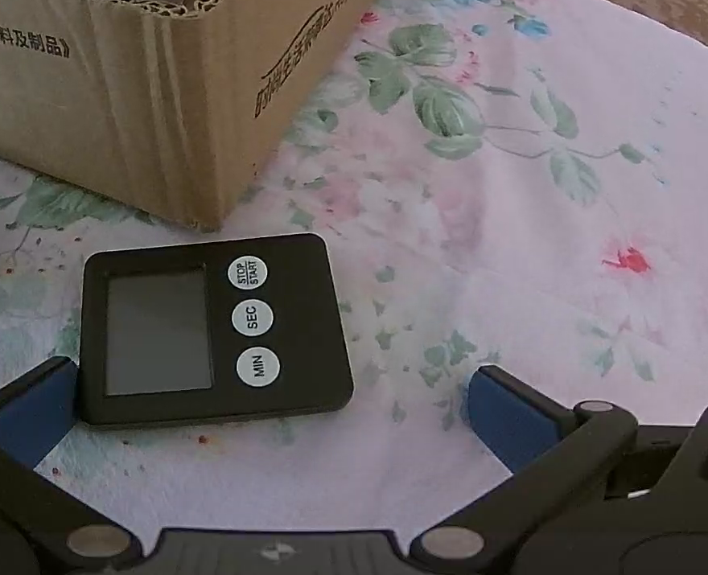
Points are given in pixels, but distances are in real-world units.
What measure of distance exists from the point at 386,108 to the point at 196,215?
0.301 feet

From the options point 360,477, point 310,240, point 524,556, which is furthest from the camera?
point 310,240

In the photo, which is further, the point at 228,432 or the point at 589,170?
the point at 589,170

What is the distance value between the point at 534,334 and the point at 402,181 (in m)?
0.067

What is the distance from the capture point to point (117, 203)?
0.178 metres

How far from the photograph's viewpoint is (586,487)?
7.5 centimetres

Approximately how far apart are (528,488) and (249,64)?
117 mm

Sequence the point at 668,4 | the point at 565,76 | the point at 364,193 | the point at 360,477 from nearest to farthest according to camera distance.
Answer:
the point at 360,477 → the point at 364,193 → the point at 565,76 → the point at 668,4

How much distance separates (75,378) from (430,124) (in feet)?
0.492

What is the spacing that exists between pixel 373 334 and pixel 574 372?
6.1 centimetres

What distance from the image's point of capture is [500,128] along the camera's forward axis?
0.218 m

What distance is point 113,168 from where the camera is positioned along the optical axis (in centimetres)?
15.5

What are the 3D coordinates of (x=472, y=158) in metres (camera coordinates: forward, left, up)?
(0.207, -0.043, 0.045)

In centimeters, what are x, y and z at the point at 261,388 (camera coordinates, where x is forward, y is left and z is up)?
(14.5, 2.2, -2.5)

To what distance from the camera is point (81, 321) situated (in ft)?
0.488

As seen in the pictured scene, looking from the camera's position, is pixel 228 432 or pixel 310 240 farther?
pixel 310 240

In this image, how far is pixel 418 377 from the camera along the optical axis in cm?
16.1

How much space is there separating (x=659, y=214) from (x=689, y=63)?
13.0 centimetres

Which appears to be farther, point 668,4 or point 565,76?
point 668,4

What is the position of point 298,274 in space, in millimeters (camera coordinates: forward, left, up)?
(162, 15, 3)

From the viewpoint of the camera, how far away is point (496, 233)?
191mm

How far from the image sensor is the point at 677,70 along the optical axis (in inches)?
10.41

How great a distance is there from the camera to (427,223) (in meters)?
0.189
